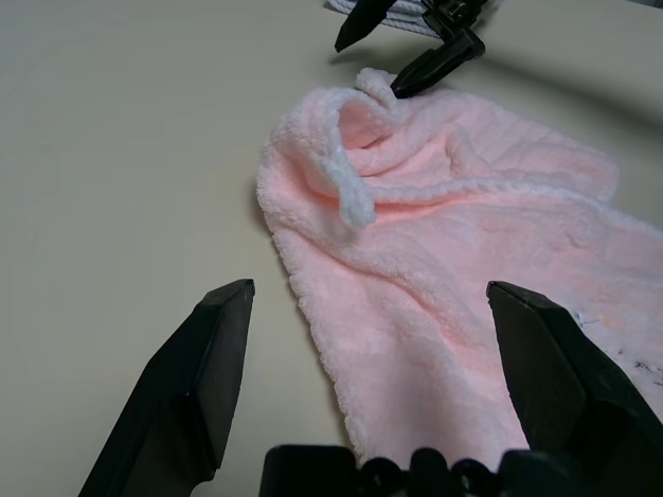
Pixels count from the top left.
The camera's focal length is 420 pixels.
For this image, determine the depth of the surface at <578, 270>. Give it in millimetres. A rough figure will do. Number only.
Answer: 233
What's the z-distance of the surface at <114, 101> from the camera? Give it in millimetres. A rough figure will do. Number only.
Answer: 296
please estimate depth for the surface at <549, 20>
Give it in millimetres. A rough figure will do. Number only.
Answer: 502
